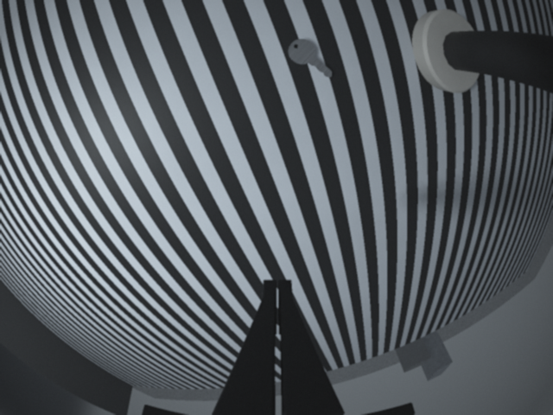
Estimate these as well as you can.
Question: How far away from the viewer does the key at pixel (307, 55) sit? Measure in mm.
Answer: 171 mm, roughly.

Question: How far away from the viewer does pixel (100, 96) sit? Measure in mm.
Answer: 169 mm, roughly.

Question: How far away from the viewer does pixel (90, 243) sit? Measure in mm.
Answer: 255 mm, roughly.

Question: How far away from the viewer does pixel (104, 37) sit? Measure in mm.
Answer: 140 mm, roughly.

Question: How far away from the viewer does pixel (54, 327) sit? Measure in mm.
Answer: 390 mm, roughly.

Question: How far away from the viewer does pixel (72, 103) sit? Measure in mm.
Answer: 165 mm, roughly.

